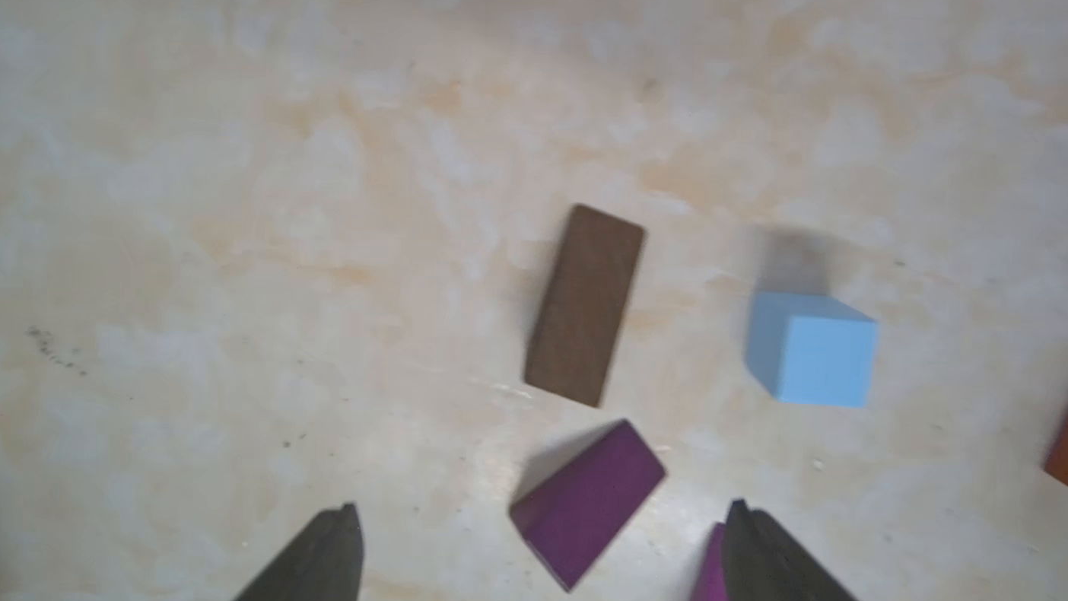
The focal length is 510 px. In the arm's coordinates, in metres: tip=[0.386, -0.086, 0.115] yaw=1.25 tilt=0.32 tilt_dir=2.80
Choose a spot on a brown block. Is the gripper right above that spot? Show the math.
Brown block: at (578, 325)
Going straight down, the gripper lands at: (526, 344)
Offset right in the picture: about 0.020 m
Offset up in the picture: about 0.008 m
Picture right, in the arm's axes = (cos(yaw), sin(yaw)) = (cos(1.25), sin(1.25)) = (0.315, 0.949)
Picture up, in the arm's axes = (-sin(yaw), cos(yaw)) = (-0.949, 0.315)
Move = offset right * picture right + offset up * picture up = 0.020 * (0.315, 0.949) + 0.008 * (-0.949, 0.315) = (-0.001, 0.022) m
Goal = tip + move = (0.386, -0.086) + (-0.001, 0.022) = (0.385, -0.064) m
Length of the move = sqrt((-0.001)^2 + 0.022^2) = 0.022 m
Lined up (within 0.02 m)? 0.022 >= 0.02, so no
